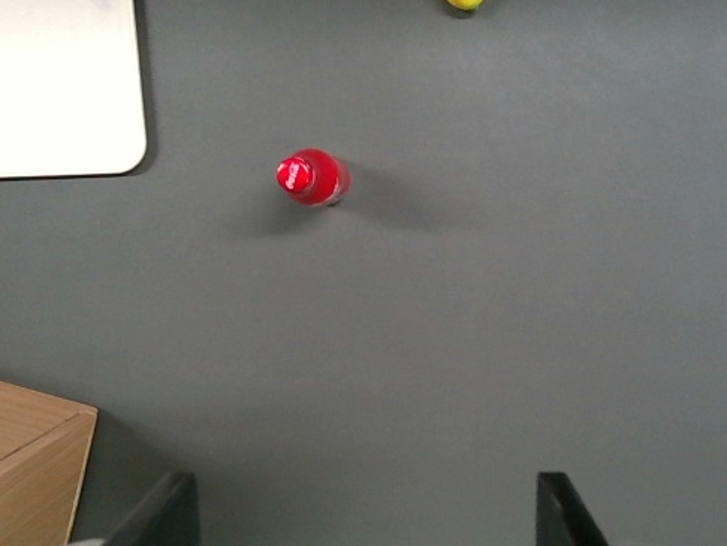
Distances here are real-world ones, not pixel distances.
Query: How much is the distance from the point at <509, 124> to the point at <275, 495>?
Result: 51.5 centimetres
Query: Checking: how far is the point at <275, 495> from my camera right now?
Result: 69.8 centimetres
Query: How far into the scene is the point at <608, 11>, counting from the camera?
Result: 59.8 centimetres
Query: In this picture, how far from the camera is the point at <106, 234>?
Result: 67.0 centimetres
